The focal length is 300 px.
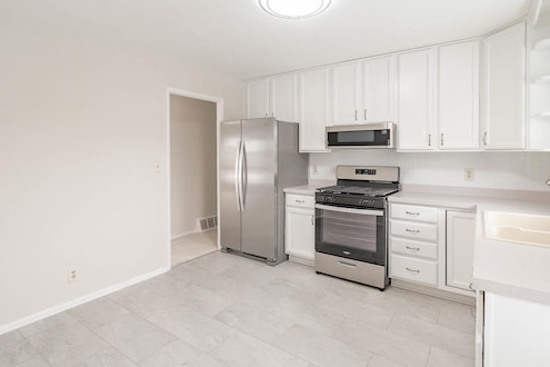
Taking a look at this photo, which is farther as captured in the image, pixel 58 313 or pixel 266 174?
pixel 266 174

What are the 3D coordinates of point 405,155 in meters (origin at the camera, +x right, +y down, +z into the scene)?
(1.50, -0.33, 3.38)

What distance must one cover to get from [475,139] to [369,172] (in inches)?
44.1

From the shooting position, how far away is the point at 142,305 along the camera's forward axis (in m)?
2.79

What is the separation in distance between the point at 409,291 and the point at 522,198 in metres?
1.38

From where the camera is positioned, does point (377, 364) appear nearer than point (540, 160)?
Yes

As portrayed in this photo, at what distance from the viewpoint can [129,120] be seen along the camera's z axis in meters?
3.13

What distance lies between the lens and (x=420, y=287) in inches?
114

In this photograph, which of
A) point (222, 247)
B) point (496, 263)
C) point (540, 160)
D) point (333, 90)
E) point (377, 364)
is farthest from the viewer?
point (222, 247)

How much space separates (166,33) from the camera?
8.83ft

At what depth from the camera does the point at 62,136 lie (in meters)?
2.69

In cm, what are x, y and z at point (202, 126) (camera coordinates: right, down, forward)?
(-126, -101, 533)

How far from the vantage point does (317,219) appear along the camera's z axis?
3383 mm

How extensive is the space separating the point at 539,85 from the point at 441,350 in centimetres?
207

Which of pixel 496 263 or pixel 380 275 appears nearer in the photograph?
pixel 496 263

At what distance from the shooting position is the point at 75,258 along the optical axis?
2.82 meters

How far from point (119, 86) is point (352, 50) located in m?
2.39

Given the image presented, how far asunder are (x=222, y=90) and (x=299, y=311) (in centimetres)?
295

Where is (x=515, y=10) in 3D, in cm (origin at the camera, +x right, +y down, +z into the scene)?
(181, -131, 216)

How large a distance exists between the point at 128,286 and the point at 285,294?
163 centimetres

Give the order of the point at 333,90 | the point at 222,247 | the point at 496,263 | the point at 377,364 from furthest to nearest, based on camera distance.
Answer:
the point at 222,247 > the point at 333,90 > the point at 377,364 > the point at 496,263

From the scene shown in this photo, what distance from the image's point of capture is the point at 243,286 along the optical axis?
10.3 feet

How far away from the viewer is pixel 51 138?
2.63 meters
